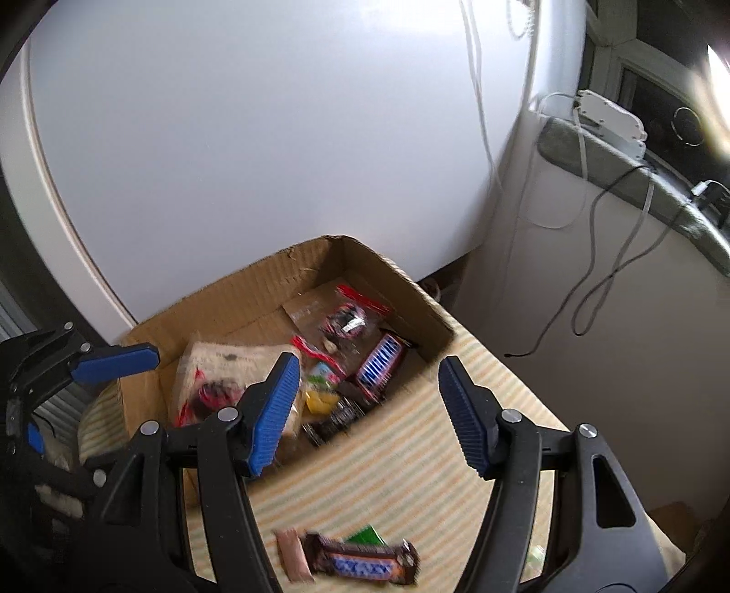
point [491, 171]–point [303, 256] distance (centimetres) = 36.5
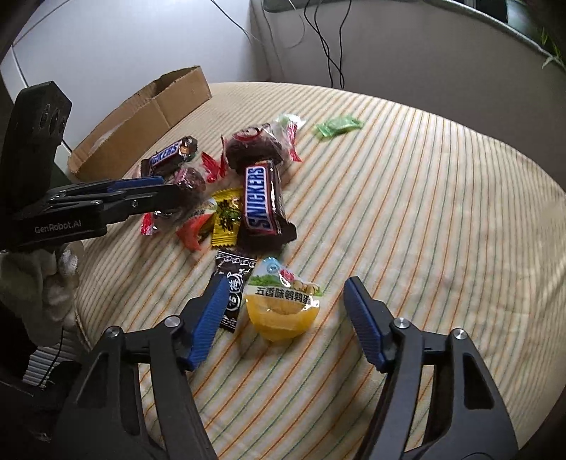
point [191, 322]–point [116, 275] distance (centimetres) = 14.3
